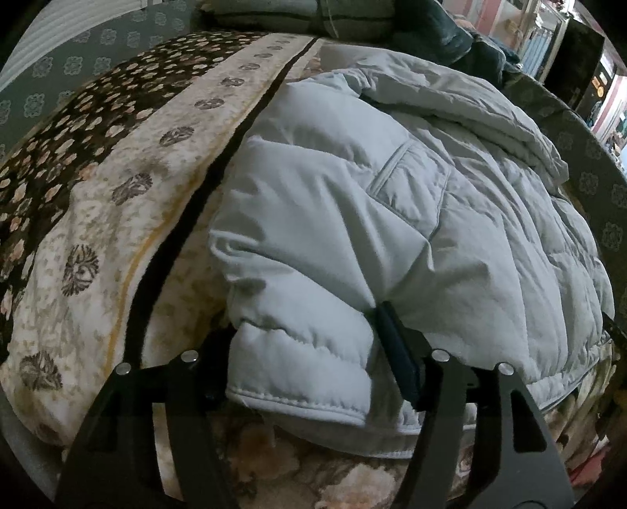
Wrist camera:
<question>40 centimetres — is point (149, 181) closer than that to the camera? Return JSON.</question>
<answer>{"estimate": true}</answer>
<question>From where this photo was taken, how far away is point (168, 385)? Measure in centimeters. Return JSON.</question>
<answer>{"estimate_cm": 5.5}</answer>
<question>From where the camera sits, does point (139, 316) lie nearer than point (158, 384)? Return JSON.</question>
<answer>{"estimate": false}</answer>
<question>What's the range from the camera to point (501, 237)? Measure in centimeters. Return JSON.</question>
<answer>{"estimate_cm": 13.1}</answer>
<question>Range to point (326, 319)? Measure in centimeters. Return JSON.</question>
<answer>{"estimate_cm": 8.6}</answer>
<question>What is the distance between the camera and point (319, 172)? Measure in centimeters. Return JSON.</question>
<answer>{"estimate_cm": 11.5}</answer>
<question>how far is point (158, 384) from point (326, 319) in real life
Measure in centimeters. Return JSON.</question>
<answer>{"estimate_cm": 6.6}</answer>
